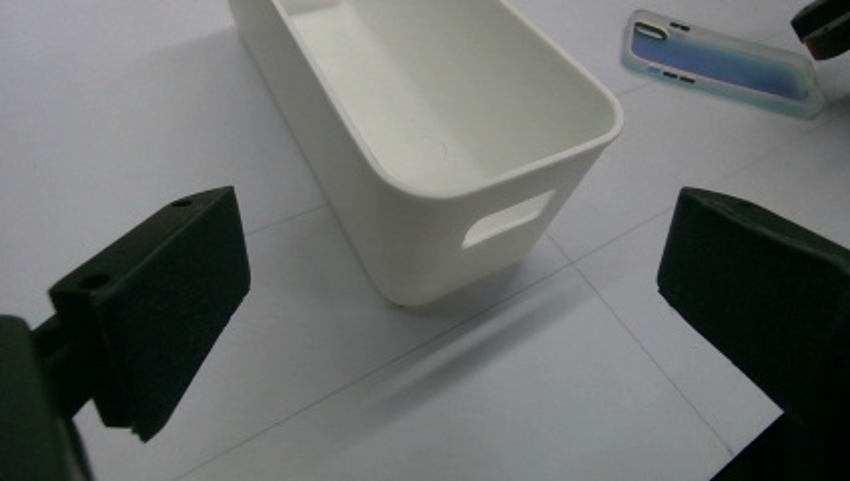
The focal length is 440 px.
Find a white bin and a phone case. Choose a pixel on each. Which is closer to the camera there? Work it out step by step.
White bin: at (452, 123), depth: about 26.9 cm
Phone case: at (682, 55), depth: about 35.3 cm
Depths: 26.9 < 35.3
Closer: white bin
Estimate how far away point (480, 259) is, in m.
0.19
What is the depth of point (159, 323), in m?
0.07
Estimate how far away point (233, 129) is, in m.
0.26
